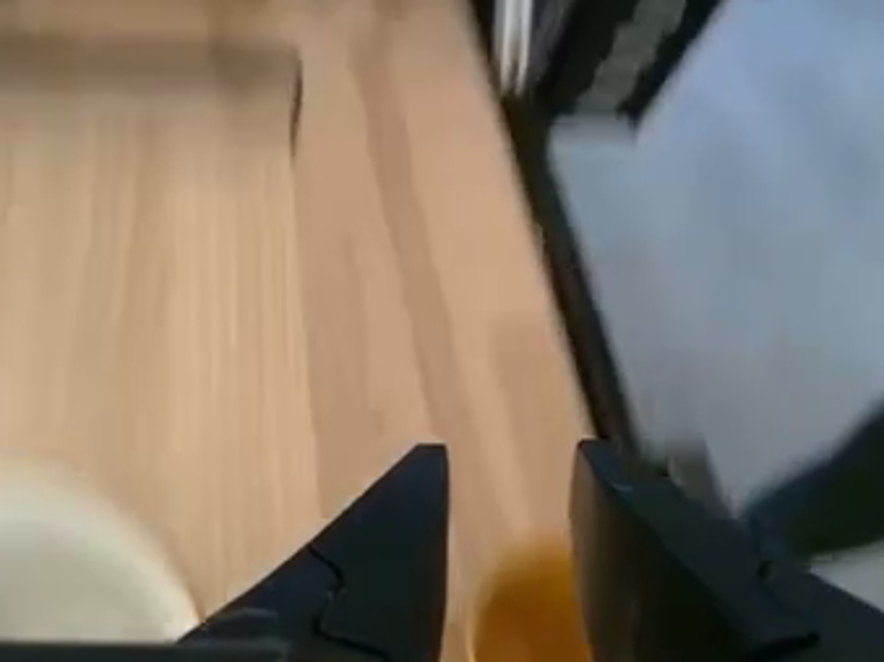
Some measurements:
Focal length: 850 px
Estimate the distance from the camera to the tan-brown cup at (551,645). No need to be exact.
36 cm
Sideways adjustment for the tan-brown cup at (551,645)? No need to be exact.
4 cm to the right
